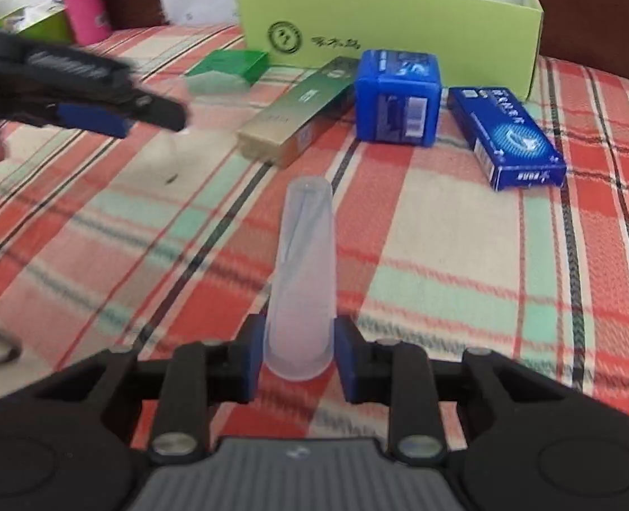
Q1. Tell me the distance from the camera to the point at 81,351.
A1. 18.4 cm.

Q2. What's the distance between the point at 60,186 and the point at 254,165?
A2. 15.8 cm.

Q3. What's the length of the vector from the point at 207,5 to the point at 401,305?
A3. 52.5 cm.

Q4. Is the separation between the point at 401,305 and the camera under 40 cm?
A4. Yes.

